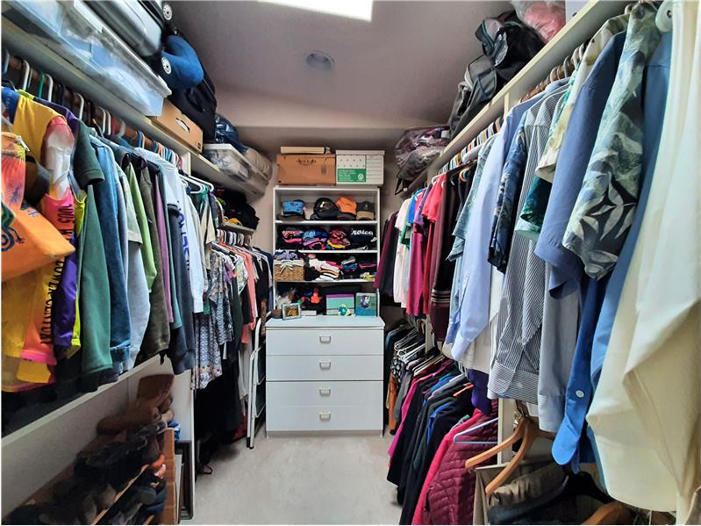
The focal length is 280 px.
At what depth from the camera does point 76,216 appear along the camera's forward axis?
630mm

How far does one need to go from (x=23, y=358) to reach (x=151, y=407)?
86 cm

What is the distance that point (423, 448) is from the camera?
46.0 inches

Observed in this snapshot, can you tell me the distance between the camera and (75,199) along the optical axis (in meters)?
0.62

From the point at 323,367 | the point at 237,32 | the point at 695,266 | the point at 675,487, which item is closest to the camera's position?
the point at 695,266

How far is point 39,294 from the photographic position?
0.54 meters

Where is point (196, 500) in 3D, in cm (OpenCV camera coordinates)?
(-79, 121, 146)

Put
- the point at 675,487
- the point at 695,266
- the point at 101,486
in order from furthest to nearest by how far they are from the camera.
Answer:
the point at 101,486, the point at 675,487, the point at 695,266

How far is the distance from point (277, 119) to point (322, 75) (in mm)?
440

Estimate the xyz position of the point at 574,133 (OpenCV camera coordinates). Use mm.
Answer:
(352, -203, 448)

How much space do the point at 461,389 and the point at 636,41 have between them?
122 cm

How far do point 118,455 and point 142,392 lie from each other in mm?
331

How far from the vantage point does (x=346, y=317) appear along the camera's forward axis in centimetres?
221

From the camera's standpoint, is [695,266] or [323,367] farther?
[323,367]

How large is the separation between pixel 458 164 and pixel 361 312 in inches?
52.4

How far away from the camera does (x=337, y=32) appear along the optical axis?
1.49 m

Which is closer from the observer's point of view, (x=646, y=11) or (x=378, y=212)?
(x=646, y=11)

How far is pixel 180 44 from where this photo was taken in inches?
47.7

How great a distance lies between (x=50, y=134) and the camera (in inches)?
22.9

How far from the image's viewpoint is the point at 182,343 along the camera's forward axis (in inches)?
37.7

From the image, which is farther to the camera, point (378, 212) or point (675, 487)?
point (378, 212)

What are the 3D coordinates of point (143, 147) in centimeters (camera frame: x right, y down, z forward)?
(-82, -46, 113)

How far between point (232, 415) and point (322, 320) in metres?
0.79
